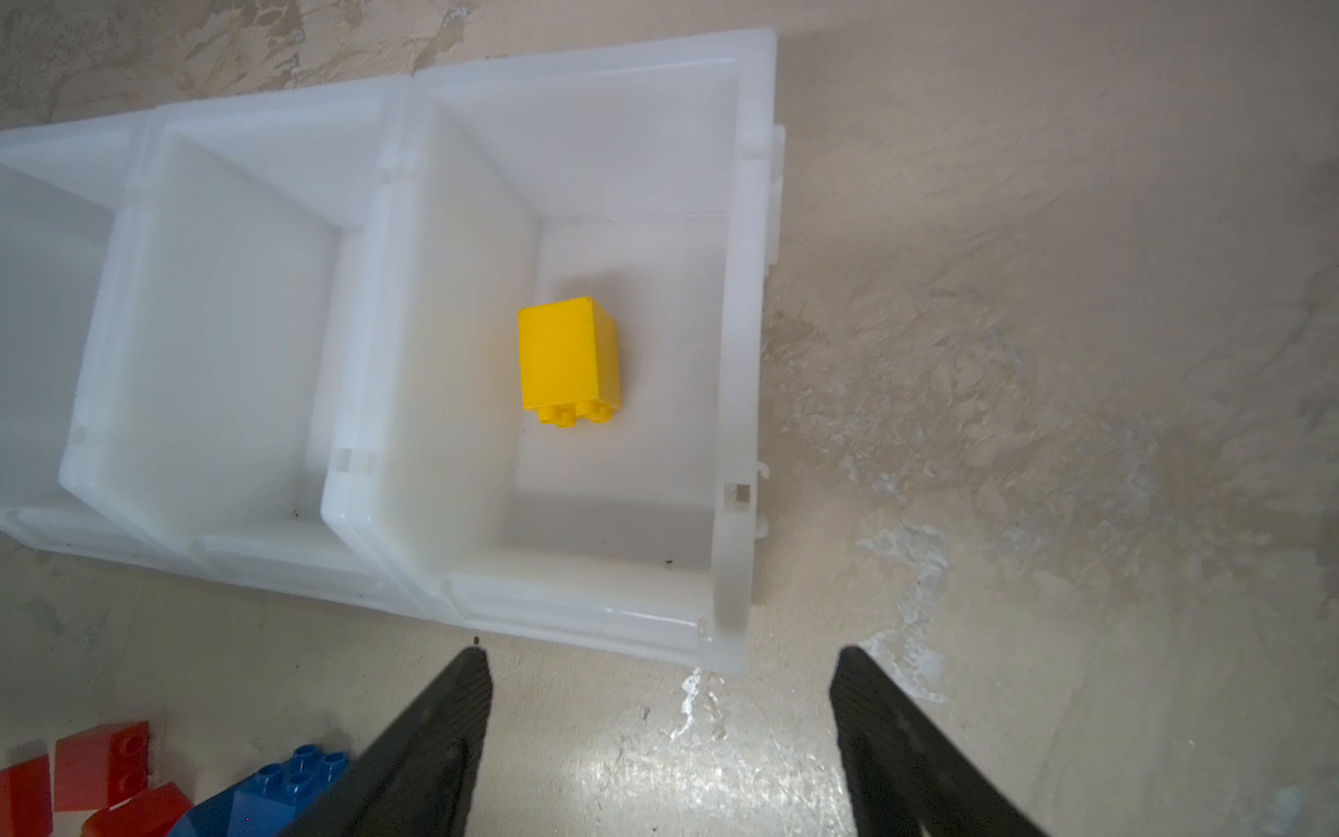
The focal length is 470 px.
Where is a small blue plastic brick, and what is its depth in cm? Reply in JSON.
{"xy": [276, 794], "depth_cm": 19.6}
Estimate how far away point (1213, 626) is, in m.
0.156
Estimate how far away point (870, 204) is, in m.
0.198
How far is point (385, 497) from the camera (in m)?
0.146
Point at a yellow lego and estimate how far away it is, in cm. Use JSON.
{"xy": [569, 335], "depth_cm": 18.3}
